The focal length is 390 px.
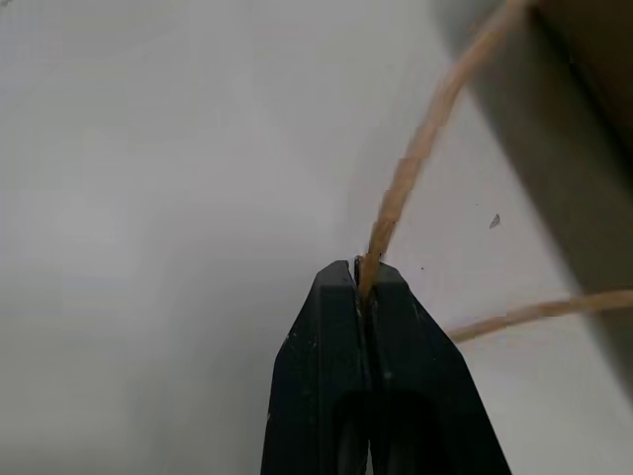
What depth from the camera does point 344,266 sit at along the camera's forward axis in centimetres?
8.3

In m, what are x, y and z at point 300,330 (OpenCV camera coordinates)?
(-0.002, 0.017, 0.069)

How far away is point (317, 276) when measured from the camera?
0.080 m

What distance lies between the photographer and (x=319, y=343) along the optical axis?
0.213 ft

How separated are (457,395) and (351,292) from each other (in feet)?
0.082

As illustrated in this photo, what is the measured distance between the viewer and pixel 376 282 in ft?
0.253

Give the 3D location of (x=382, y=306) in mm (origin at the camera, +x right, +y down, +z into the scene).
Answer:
(13, 13, 72)

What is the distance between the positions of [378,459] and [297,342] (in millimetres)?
23

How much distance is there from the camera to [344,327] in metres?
0.068

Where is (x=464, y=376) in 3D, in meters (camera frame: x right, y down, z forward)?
(0.024, 0.022, 0.062)

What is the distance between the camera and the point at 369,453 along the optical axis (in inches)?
2.56

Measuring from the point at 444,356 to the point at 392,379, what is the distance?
0.011 metres

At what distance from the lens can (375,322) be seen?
0.069 meters

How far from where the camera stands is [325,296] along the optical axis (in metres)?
0.073

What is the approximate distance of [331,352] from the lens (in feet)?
0.209
